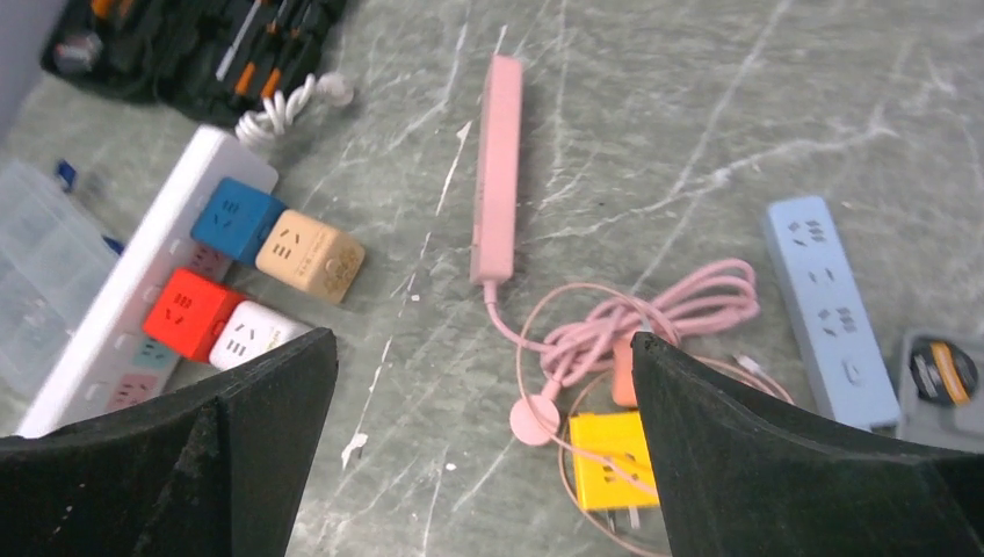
Switching this landscape shot to portrait by rotating it 90 degrees to the right, is the white power strip below or above the beige cube adapter?
above

If a hand at the photo's centre retreats from the white power strip, does it go left or right?
right

Scanning the photo bottom row first and moving up, which gets encountered later, the beige cube adapter or the white power strip?
the beige cube adapter

From which side should air be blown at the beige cube adapter to move it toward the photo's middle, left or right?
left

